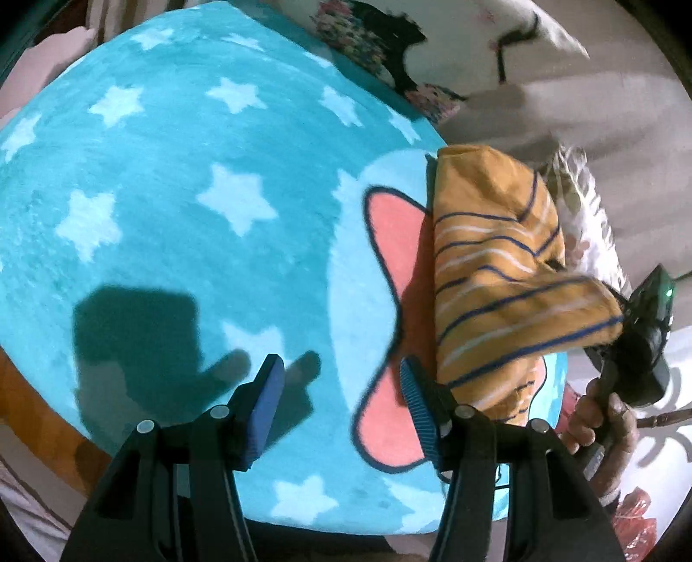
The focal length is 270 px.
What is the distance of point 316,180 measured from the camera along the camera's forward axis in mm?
207

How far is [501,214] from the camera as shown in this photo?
23.1cm

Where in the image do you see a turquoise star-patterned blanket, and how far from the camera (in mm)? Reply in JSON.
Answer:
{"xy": [182, 182], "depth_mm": 147}

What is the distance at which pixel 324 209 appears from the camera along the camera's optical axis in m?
0.205

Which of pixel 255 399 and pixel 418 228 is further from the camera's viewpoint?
pixel 418 228

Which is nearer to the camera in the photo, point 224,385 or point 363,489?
point 224,385

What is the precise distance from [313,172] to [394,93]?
0.216 m

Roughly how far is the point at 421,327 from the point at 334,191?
0.146 m

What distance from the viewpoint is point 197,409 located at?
129 millimetres

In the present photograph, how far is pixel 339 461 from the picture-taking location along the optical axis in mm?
169

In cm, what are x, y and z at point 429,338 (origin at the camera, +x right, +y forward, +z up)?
(8.3, 24.4, -4.8)

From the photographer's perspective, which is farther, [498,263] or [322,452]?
[498,263]

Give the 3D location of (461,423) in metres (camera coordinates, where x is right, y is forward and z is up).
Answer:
(0.037, 0.070, -0.042)

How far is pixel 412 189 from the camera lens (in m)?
0.275

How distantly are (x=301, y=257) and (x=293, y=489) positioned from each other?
0.169m

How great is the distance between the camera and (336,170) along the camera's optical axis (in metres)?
0.221

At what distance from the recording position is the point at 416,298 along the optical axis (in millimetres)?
243

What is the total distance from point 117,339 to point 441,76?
0.404 m
